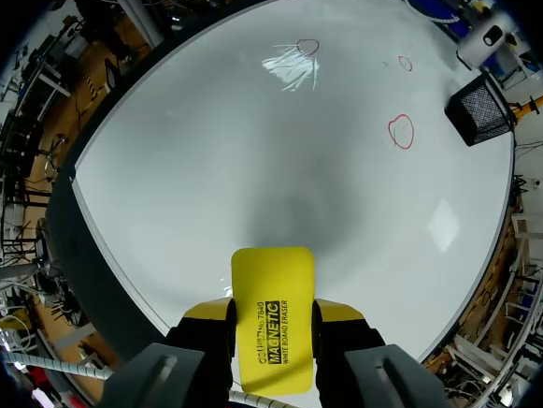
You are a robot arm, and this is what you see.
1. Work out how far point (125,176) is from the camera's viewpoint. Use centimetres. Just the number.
18.7
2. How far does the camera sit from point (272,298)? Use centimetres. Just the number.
9.7
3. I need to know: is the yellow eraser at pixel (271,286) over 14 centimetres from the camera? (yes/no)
no
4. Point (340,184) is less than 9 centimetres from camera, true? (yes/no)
no
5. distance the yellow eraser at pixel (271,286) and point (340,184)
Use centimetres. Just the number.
12.1
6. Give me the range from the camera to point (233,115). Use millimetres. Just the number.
188
